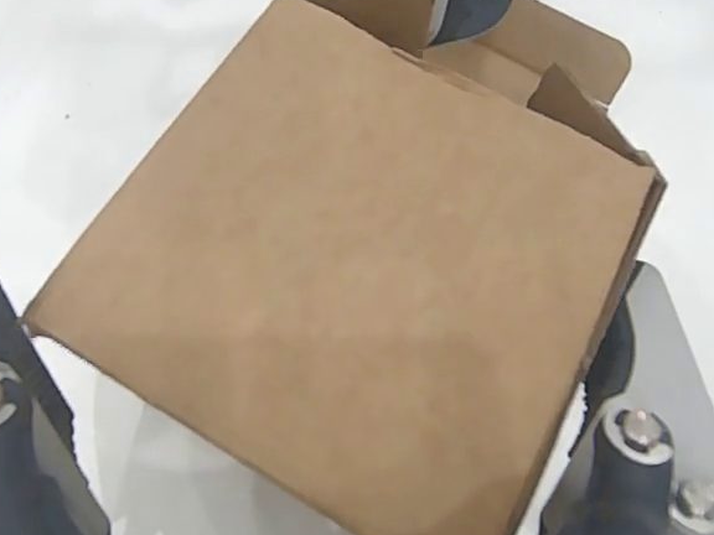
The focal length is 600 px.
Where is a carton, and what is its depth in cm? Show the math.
Position in the image: (358, 270)
Edge pixels: (190, 101), (590, 354)
Size in the image = √((590 − 190)² + (354 − 101)²) = 473 px
Actual size ≈ 8.4 cm
Depth = focal length × actual size ÷ size in the image = 600 × 8.4 ÷ 473 = 10.7 cm
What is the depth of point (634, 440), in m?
0.08
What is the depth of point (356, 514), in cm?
8.6
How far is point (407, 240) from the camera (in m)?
0.10
